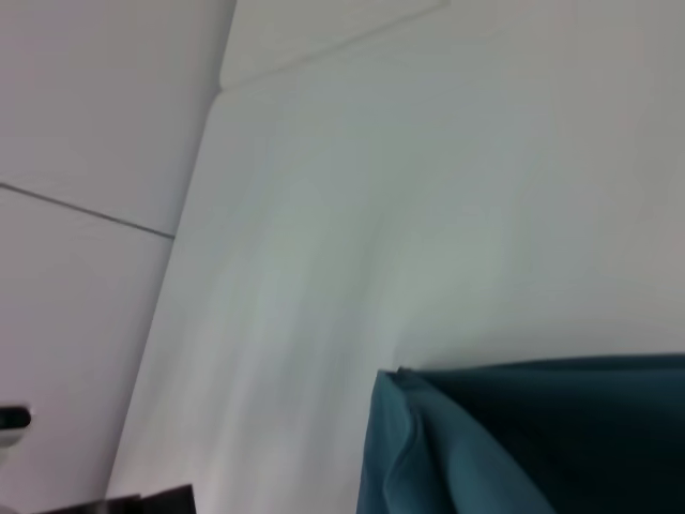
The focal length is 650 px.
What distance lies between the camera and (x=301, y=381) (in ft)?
1.667

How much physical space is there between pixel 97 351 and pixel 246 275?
0.303 meters

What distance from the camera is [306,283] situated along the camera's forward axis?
0.541m

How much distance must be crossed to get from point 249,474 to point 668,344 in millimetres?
355

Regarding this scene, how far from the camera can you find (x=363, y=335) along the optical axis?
1.500 feet

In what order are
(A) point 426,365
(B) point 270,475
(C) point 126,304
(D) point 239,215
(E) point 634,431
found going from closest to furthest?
(E) point 634,431 → (A) point 426,365 → (B) point 270,475 → (D) point 239,215 → (C) point 126,304

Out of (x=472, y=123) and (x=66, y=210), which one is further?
(x=66, y=210)

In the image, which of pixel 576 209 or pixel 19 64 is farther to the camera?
pixel 19 64

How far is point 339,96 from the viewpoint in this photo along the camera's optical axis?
576 mm

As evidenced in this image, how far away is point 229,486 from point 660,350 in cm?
38.3

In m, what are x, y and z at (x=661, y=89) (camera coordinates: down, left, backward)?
(-0.086, -0.157, -0.328)

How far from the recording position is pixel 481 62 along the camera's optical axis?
43.9 centimetres

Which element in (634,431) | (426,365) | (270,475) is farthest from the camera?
(270,475)

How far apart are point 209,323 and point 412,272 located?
308 millimetres

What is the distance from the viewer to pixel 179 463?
0.638 m

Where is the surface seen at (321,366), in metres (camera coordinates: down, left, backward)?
(0.080, 0.020, -0.489)

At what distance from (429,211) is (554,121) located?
10.1 cm

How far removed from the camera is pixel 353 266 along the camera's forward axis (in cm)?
48.9

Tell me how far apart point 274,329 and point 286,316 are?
0.74 inches

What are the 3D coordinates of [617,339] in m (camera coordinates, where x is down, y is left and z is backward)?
(0.038, -0.128, -0.311)

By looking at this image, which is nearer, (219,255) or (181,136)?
(219,255)

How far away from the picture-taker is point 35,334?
30.52 inches

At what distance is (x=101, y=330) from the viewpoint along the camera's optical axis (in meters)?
0.823
